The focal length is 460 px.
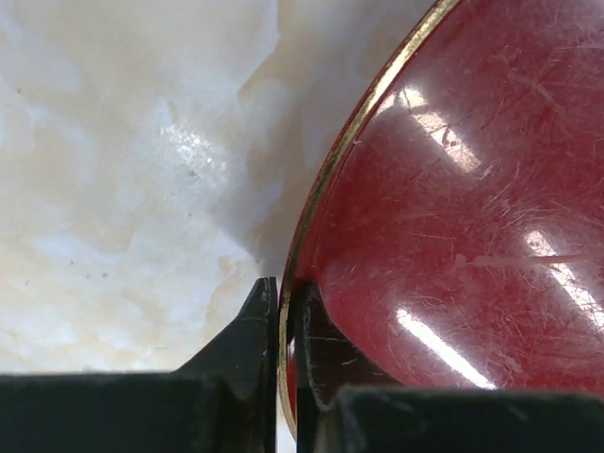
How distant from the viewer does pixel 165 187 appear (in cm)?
13.5

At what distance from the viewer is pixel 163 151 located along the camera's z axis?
12.9 centimetres

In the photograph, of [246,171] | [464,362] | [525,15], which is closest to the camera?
[525,15]

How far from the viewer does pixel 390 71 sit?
113mm

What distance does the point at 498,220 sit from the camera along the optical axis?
13.4cm

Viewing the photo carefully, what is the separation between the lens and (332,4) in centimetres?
10.9

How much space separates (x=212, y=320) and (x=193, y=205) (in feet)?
0.16

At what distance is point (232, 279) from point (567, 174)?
10.5cm

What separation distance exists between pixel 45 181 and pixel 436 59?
0.11 metres

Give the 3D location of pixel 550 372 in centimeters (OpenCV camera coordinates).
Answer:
(8.6, 5.1, 16.0)

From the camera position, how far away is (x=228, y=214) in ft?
0.46

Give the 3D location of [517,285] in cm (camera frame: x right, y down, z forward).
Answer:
(6.7, 1.8, 14.5)

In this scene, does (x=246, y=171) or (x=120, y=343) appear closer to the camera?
(x=246, y=171)

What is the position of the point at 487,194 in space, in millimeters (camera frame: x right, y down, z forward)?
(52, -9, 130)

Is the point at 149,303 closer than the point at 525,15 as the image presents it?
No

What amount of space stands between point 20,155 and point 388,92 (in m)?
0.10

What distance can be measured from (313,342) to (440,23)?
7.8 cm

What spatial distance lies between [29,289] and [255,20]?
4.73 inches

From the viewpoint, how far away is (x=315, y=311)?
112 mm

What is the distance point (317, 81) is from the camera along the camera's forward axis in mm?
119

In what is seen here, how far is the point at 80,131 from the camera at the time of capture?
0.412 ft

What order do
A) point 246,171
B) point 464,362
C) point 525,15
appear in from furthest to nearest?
point 464,362 → point 246,171 → point 525,15

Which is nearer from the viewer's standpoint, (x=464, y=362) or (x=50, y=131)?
(x=50, y=131)
